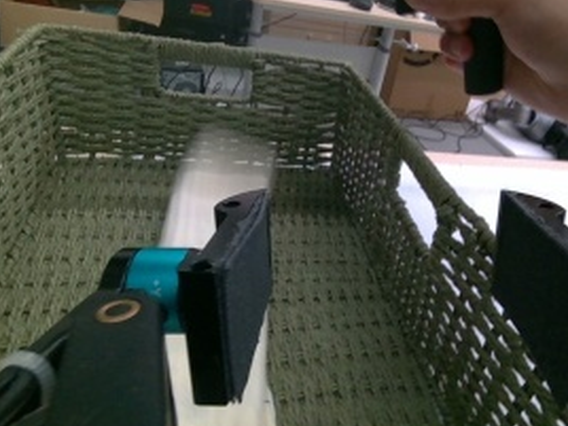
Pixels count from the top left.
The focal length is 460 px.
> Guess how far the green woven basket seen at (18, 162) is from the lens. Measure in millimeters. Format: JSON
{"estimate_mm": 327}
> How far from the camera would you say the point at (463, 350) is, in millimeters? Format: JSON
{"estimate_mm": 235}
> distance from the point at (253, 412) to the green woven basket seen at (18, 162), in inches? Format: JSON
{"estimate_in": 8.9}
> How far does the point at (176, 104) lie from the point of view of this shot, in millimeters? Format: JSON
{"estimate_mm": 428}
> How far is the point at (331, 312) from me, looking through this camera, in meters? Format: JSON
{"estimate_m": 0.317}
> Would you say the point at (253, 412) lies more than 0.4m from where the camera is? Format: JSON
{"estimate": false}
